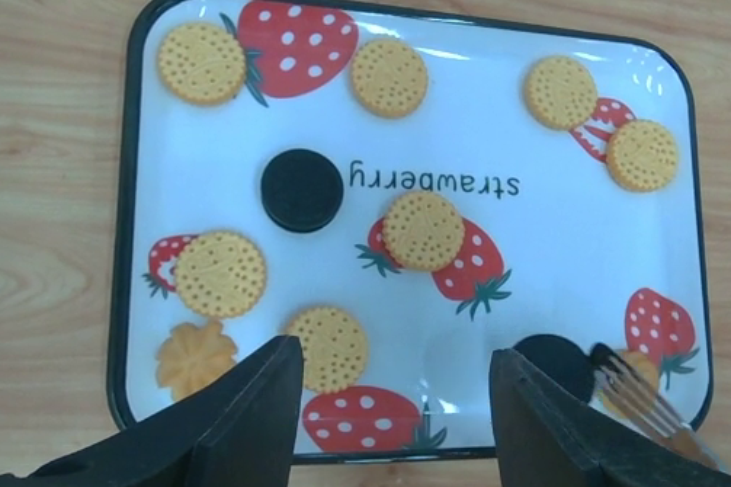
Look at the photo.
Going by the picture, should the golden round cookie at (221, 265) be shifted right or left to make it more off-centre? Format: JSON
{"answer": "left"}
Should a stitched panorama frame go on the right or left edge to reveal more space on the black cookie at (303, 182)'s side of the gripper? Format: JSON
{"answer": "left"}
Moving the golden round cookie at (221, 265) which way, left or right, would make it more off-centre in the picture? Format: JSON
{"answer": "left"}
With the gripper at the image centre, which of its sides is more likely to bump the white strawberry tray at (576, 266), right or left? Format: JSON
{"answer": "right"}
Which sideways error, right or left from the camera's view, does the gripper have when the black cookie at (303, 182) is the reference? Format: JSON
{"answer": "right"}
